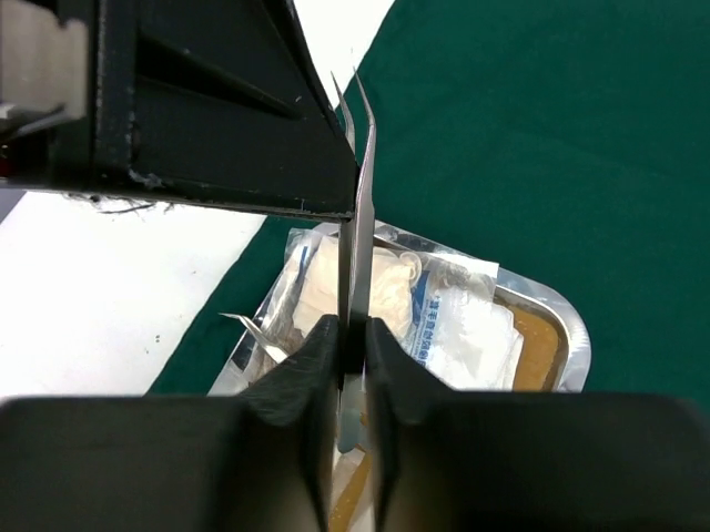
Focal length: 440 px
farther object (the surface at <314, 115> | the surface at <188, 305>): surface at <188, 305>
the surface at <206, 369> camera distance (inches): 10.9
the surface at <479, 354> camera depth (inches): 9.5
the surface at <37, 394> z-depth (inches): 11.6
